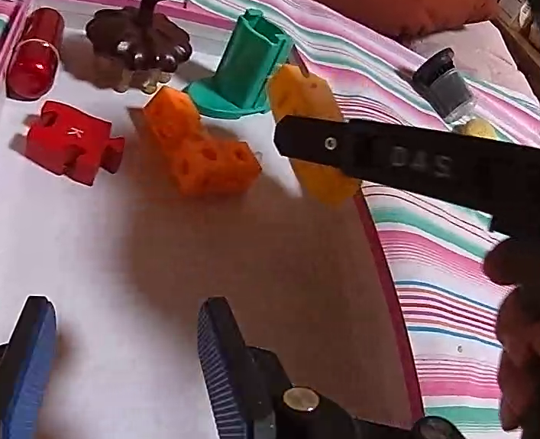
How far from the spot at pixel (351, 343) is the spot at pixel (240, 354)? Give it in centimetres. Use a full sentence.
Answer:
The Euclidean distance from the spot at pixel (240, 354) to the spot at pixel (351, 343) measures 13.7 cm.
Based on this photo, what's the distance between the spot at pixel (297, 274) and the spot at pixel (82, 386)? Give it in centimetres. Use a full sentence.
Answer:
A straight line from the spot at pixel (297, 274) to the spot at pixel (82, 386) would be 11.9 cm long.
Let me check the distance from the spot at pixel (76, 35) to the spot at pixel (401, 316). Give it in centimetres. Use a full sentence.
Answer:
The 3D distance between the spot at pixel (76, 35) and the spot at pixel (401, 316) comes to 25.8 cm.
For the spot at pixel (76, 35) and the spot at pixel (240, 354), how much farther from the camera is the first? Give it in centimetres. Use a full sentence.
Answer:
The depth of the spot at pixel (76, 35) minus the depth of the spot at pixel (240, 354) comes out to 17.8 cm.
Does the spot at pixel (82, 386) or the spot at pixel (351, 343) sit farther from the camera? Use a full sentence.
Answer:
Comparing the spot at pixel (82, 386) with the spot at pixel (351, 343), the object at greater depth is the spot at pixel (351, 343).
